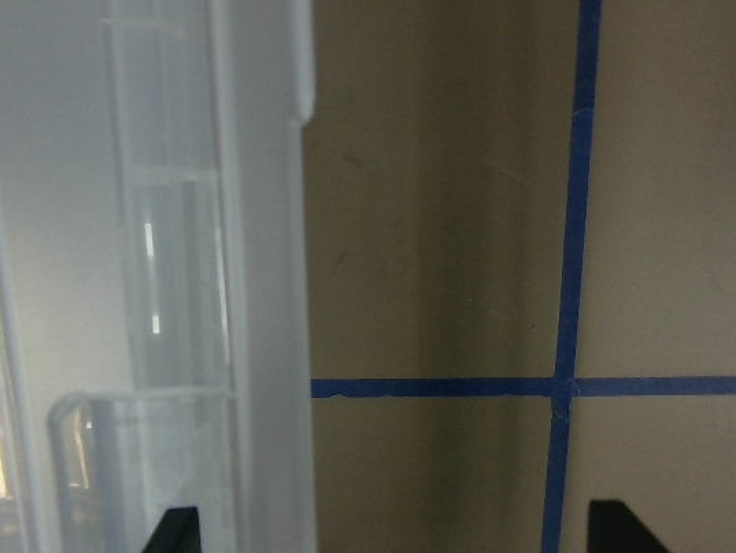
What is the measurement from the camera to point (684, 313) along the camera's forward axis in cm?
32.4

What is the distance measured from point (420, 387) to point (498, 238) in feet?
0.276

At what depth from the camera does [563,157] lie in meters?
0.304

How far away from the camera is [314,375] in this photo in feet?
1.044

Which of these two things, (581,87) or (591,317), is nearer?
(581,87)

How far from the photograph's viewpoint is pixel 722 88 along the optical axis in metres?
0.302

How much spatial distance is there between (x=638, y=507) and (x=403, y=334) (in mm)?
162

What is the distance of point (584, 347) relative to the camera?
0.325m

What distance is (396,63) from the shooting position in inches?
11.42

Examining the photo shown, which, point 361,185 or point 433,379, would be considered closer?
point 361,185

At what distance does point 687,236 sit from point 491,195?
0.099m

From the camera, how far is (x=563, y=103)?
299 mm

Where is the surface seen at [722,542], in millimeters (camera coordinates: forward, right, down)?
(353, 195, 146)

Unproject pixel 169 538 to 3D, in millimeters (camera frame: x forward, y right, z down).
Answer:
(127, -41, 54)

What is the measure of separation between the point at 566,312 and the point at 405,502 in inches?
5.13

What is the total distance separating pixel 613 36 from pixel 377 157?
11.9 centimetres

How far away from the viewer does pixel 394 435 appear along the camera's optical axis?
1.076 ft

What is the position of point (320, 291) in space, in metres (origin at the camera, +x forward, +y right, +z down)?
(0.310, -0.023, 0.007)

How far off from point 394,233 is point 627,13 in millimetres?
143

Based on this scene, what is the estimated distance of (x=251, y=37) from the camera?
11.10 inches
